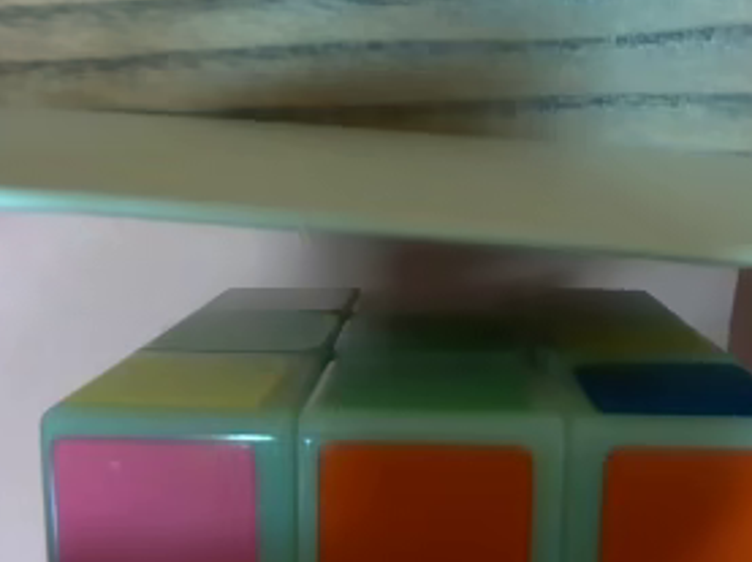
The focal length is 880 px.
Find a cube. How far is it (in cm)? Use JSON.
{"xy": [172, 433], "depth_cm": 6.1}
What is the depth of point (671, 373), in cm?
7.5
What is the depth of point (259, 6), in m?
0.150
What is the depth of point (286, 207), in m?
0.065
